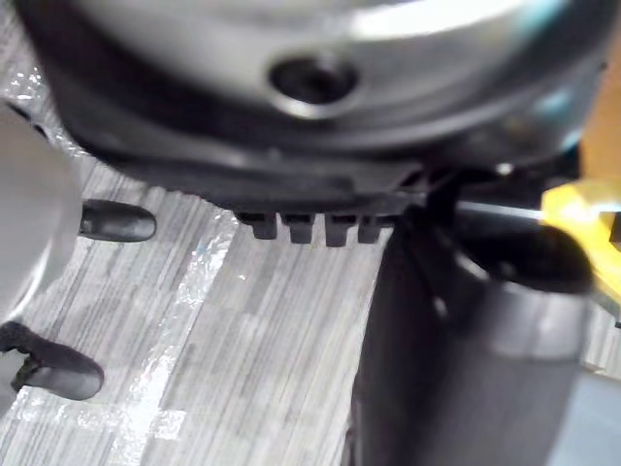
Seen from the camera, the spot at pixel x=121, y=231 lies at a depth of 50.2 cm.
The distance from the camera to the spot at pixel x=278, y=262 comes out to 66.2 cm.
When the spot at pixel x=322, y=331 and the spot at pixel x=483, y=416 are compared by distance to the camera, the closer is the spot at pixel x=483, y=416.
